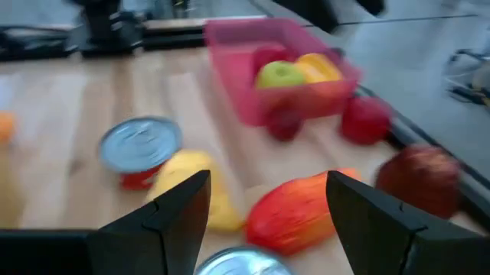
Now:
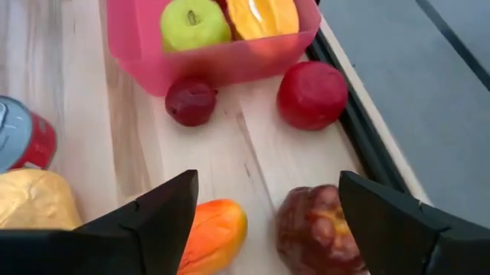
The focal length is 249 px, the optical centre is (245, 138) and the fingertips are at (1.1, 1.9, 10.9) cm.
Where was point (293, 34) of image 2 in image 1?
[340, 80]
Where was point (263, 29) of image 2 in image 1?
[322, 79]
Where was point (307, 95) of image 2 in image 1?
[361, 117]
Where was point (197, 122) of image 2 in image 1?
[289, 138]
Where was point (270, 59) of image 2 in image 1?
[330, 97]
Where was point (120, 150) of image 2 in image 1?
[232, 159]
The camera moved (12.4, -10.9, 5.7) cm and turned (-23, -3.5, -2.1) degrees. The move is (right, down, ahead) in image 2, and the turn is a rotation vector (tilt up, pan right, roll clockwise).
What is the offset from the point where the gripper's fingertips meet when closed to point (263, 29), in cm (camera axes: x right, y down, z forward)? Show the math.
In image 1: (322, 79)
Lens distortion: small
Without the rotation = (322, 79) rotated by (23, 3.5, 2.1) degrees = (362, -44)
Parallax in x = 362 − 263 = 99 px
Pixels from centre = 362 − 245 = 117 px
Depth = (focal length × move right − pixels from centre × move ahead) / parallax = (249 × 12.4 − 117 × 5.7) / 99 = (3087.6 − 666.9) / 99 = 2420.7 / 99 = 24.5 cm
Right of the camera = (x − centre x) × depth / focal length = (263 − 245) × 24.5 / 249 = 1.8 cm
Down from the camera = (y − centre y) × depth / focal length = (29 − 138) × 24.5 / 249 = -10.7 cm
From the fingertips = (right, down, depth) − fingertips = (1.8, -10.7, 24.5) − (1.1, 1.9, 10.9) = (0.7, -12.6, 13.6) cm
Would the fingertips close on that exact spot? no
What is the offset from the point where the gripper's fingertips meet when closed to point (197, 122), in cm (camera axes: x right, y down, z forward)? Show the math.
In image 1: (289, 138)
Lens distortion: small
Without the rotation = (289, 138) rotated by (23, 3.5, 2.1) degrees = (312, 34)
Parallax in x = 312 − 197 = 115 px
Pixels from centre = 312 − 245 = 67 px
Depth = (focal length × move right − pixels from centre × move ahead) / parallax = (249 × 12.4 − 67 × 5.7) / 115 = (3087.6 − 381.9) / 115 = 2705.7 / 115 = 23.5 cm
Right of the camera = (x − centre x) × depth / focal length = (197 − 245) × 23.5 / 249 = -4.5 cm
Down from the camera = (y − centre y) × depth / focal length = (122 − 138) × 23.5 / 249 = -1.5 cm
From the fingertips = (right, down, depth) − fingertips = (-4.5, -1.5, 23.5) − (1.1, 1.9, 10.9) = (-5.6, -3.4, 12.6) cm
Would the fingertips close on that exact spot? no
